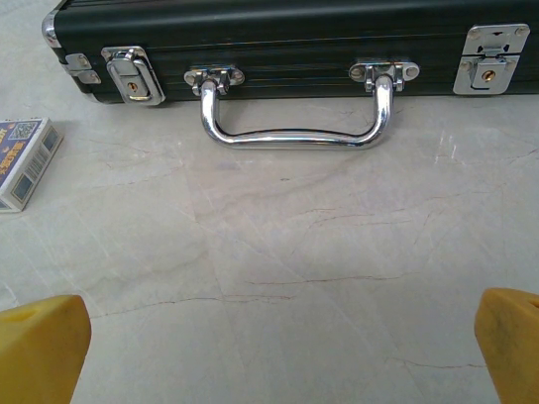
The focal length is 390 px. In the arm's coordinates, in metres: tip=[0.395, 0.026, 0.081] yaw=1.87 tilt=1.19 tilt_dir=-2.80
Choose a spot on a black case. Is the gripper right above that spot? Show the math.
Black case: pixel (289, 5)
Where the gripper would land: (303, 384)
Error right in the image ~ 0.007 m (as if seen from straight overhead; perspective puts the point's pixel left of the landing spot)
Error up in the image ~ 0.152 m
Image right, in the arm's axes = (cos(yaw), sin(yaw)) = (cos(1.87), sin(1.87)) = (-0.295, 0.956)
Image up, in the arm's axes = (-sin(yaw), cos(yaw)) = (-0.956, -0.295)
Move = error right * image right + error up * image up = 0.007 * (-0.295, 0.956) + 0.152 * (-0.956, -0.295) = (-0.147, -0.038) m
Target = tip + move = (0.395, 0.026) + (-0.147, -0.038) = (0.248, -0.012) m
Distance to move = sqrt((-0.147)**2 + (-0.038)**2) = 0.152 m
Lined up (within 0.02 m)? 0.152 >= 0.02, so no
